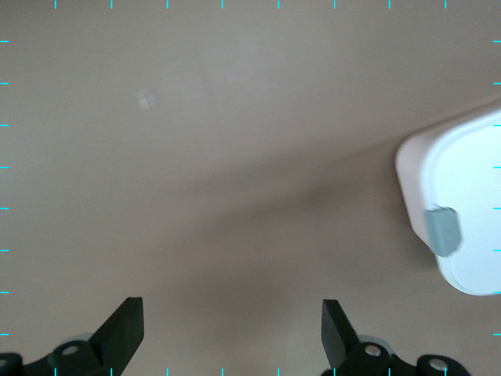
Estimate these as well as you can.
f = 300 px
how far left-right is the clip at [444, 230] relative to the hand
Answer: 252 mm to the right
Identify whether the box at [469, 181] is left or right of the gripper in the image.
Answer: right
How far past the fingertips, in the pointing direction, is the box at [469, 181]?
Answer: 208 mm
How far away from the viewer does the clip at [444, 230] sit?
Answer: 380 mm
